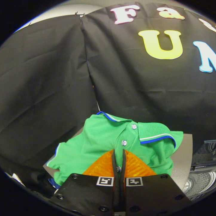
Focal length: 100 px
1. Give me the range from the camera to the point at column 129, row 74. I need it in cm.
68.5 centimetres
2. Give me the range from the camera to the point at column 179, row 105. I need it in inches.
23.6 inches
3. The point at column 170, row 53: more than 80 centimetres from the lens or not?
no
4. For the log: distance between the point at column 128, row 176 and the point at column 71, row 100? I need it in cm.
68.4 centimetres
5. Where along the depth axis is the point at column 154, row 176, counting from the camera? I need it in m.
0.055 metres
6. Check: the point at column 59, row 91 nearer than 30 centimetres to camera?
no
